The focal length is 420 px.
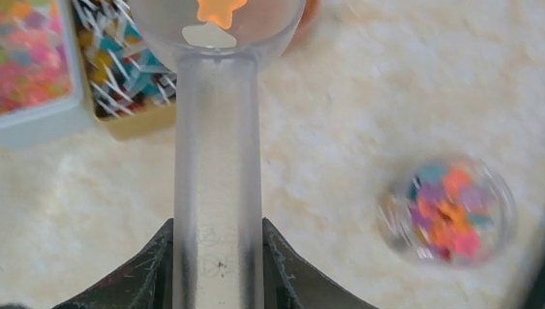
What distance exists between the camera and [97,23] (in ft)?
1.236

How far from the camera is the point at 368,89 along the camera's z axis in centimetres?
40.6

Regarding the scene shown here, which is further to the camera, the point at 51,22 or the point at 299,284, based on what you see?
the point at 51,22

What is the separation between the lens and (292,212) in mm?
369

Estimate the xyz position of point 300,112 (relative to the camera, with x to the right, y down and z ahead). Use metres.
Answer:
(0.025, -0.038, 0.394)

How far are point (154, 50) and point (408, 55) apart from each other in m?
0.334

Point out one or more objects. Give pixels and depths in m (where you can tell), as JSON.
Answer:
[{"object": "small jar", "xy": [447, 213], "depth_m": 0.334}, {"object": "clear scoop", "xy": [217, 126]}]

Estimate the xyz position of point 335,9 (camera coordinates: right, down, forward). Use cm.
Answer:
(6.1, -14.4, 42.7)

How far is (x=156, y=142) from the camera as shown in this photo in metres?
0.376

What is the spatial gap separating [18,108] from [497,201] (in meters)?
0.407

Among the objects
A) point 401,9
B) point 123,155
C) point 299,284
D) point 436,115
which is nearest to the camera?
point 299,284

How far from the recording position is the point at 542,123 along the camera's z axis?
410 millimetres

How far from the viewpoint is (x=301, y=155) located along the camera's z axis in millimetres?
383

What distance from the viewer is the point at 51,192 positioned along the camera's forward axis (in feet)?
1.168

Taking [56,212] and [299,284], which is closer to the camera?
[299,284]

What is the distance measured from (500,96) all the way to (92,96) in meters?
0.375

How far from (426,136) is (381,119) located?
0.043 metres

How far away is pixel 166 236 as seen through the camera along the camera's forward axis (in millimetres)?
117
